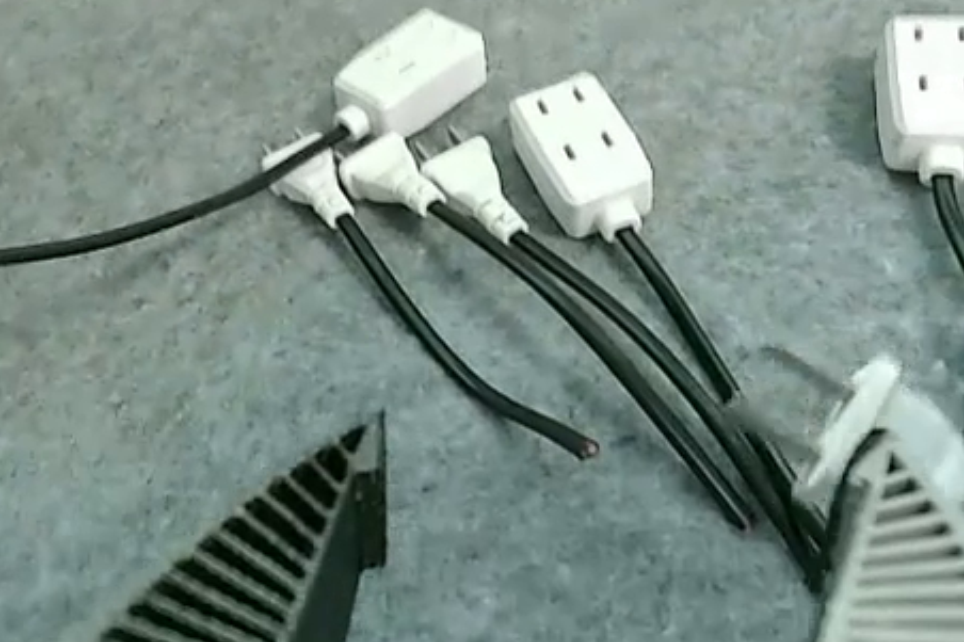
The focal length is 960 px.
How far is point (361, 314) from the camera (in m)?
0.28
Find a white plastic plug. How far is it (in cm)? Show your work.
Position in the image: (587, 163)
Edges: (537, 184), (632, 131)
Span in the image = √((632 - 537)² + (184 - 131)²) = 109 px
Physical span ≈ 3.2 cm
Distance = focal length × physical span / span in the image = 960 × 3.2 / 109 = 28.2 cm
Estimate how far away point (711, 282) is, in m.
0.27
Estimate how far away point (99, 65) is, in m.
0.39
